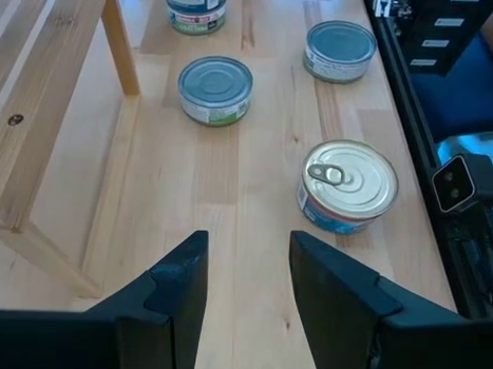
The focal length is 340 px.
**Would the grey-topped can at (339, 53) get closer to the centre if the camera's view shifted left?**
No

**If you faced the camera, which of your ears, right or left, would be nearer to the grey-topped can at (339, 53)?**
Left

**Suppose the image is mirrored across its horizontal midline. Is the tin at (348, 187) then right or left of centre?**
Right

